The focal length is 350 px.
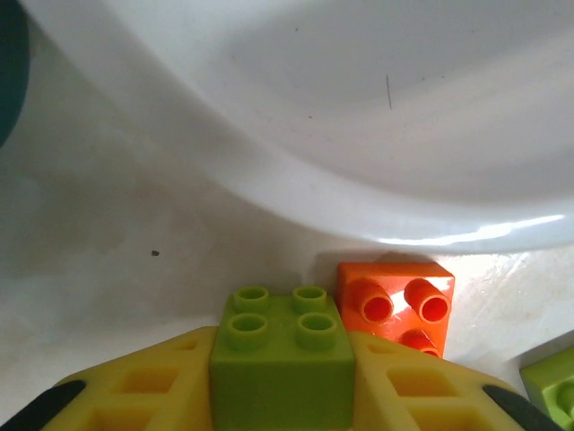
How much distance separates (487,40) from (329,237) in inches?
2.61

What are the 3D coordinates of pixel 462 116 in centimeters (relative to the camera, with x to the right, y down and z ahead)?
(5.0, -2.8, 9.7)

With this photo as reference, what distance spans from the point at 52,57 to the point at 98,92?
0.043ft

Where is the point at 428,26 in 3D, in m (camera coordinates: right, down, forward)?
(0.037, -0.049, 0.089)

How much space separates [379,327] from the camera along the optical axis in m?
0.10

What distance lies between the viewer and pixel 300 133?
0.10 m

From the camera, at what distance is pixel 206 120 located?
0.286ft

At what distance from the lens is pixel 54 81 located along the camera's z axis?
0.291 ft

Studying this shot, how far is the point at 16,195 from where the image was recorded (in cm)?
9.5

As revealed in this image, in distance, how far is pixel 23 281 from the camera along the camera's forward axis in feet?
0.33

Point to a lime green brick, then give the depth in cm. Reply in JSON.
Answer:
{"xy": [280, 373], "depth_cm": 7.4}

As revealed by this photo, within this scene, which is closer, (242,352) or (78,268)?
(242,352)

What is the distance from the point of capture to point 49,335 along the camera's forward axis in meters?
0.10

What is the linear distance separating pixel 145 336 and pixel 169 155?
5.5cm

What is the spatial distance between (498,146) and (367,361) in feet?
0.23

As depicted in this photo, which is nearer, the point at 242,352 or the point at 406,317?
the point at 242,352

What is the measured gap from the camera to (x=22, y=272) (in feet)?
0.33
